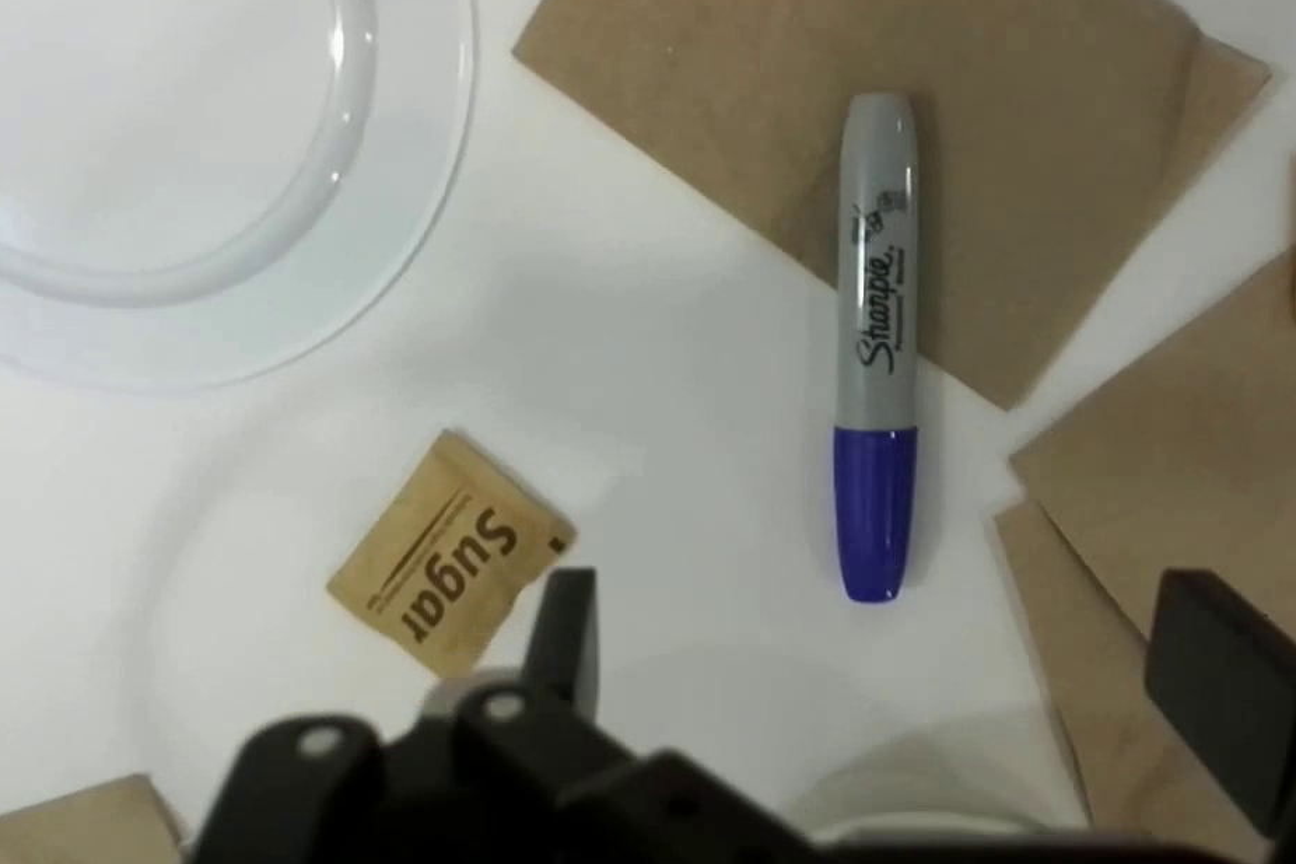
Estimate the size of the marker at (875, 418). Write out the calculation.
Actual size ~ 13.7 cm
Edges: (871, 603), (884, 93)
Size in pixels = sqrt((884 - 871)**2 + (603 - 93)**2) = 510 px
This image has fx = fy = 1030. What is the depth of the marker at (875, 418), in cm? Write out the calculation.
Distance from the camera = focal length * actual size / size in pixels = 1030 * 13.7 / 510 = 27.7 cm
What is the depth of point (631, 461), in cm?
29.4
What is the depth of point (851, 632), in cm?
30.8
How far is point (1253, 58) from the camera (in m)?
0.265
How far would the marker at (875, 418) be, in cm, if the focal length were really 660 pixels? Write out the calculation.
Distance from the camera = focal length * actual size / size in pixels = 660 * 13.7 / 510 = 17.7 cm
